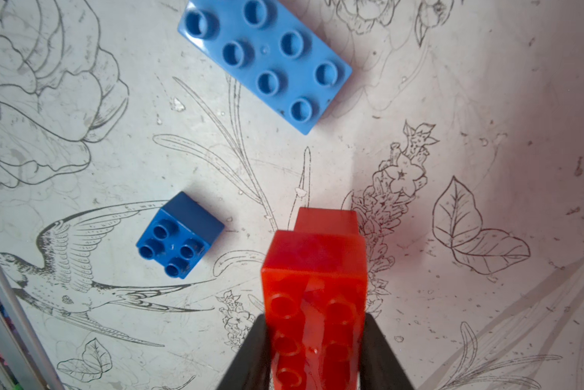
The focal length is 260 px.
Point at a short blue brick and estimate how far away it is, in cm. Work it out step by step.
Position in the image: (240, 26)
Edges: (233, 76), (287, 10)
Size in the image = sqrt((287 - 233)^2 + (76 - 10)^2) = 85 px
Real size ≈ 3.1 cm
Depth = focal length * real size / size in the image = 260 * 3.1 / 85 = 9.5 cm
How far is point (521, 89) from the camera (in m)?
0.114
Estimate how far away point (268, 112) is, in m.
0.127
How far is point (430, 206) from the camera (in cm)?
13.9
